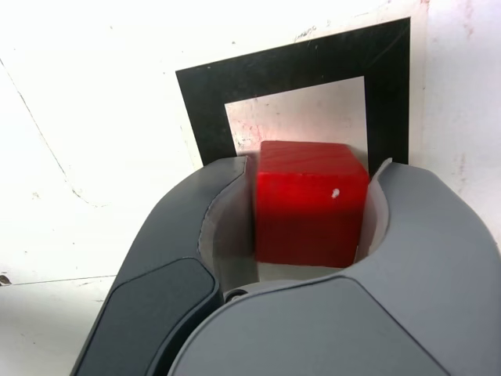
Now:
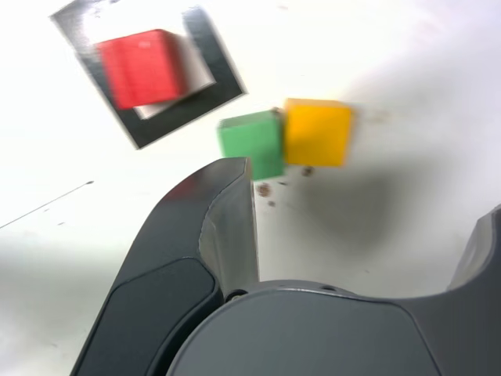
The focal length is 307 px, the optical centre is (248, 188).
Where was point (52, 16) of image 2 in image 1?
[177, 72]
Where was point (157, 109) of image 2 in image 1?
hidden
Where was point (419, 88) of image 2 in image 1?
out of view
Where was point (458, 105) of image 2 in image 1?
out of view
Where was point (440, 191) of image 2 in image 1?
out of view
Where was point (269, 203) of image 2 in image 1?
hidden
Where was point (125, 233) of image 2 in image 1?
hidden
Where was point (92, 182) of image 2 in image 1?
hidden
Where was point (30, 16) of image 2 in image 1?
[145, 63]
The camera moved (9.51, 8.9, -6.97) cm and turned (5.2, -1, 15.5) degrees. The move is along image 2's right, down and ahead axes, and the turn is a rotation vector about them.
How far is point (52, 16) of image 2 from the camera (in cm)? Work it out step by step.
Match in image 1: (177, 72)
Lens distortion: small
Corrected for the turn = (177, 72) rotated by (-5.2, 1, -15.5) degrees = (161, 124)
Parallax in x = 161 − 52 = 109 px
Pixels from centre = 161 − 248 = -87 px
Depth = (focal length × move right − pixels from centre × move ahead) / parallax = (307 × 9.51 − (-87) × (-6.97)) / 109 = (2919.57 − 606.39) / 109 = 2313.18 / 109 = 21.2 cm
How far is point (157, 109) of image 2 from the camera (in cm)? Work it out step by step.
Match in image 1: hidden, so can't triangulate
Depth ≈ 23.3 cm
